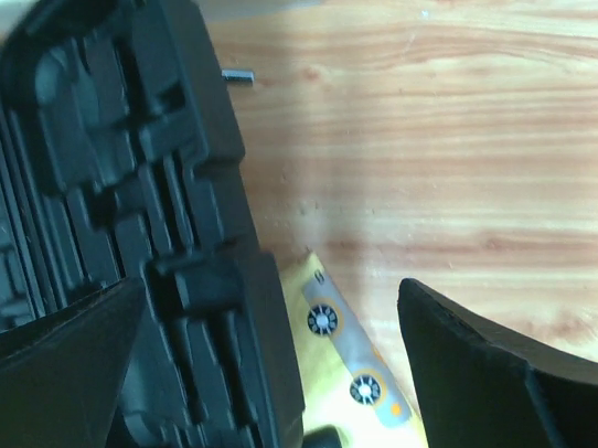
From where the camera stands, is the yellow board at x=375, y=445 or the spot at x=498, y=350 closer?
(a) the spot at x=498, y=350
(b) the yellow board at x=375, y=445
(a) the spot at x=498, y=350
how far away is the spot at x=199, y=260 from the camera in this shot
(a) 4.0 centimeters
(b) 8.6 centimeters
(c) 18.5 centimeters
(c) 18.5 centimeters
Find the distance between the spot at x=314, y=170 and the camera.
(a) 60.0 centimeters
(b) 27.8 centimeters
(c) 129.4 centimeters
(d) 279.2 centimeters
(b) 27.8 centimeters
